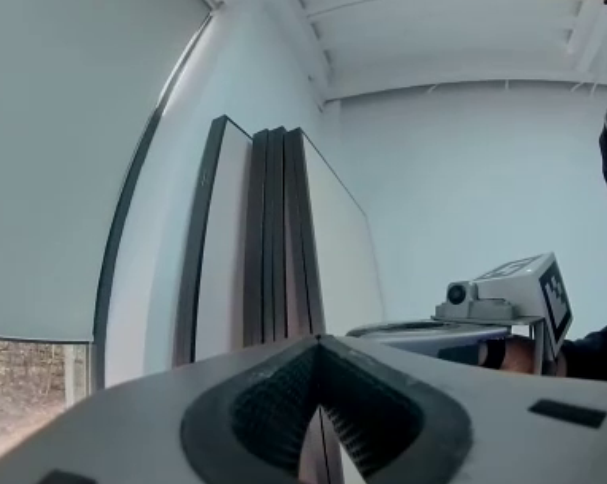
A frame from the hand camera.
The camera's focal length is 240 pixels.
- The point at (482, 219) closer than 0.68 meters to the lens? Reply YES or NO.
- NO
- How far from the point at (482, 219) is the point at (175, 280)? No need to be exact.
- 1.47 meters
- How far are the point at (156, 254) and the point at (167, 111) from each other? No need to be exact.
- 0.58 meters
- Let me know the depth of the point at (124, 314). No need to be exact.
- 0.56 meters
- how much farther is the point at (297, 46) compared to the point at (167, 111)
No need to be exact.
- 0.49 meters
